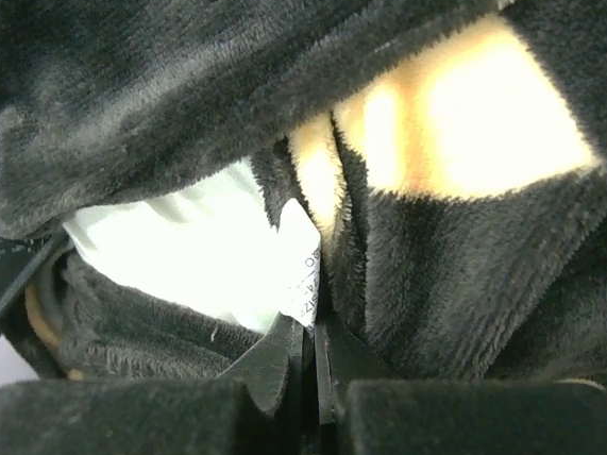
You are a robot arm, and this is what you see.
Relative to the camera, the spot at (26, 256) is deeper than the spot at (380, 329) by 7.7 centimeters.
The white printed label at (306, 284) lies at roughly 12.1 centimeters from the camera.
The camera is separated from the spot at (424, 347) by 12.7 centimeters.
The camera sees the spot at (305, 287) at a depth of 12.1 centimeters.
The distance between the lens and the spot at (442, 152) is 11.8 centimeters.
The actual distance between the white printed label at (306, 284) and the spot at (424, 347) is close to 3.8 centimeters.
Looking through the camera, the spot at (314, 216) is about 12.6 centimeters away.
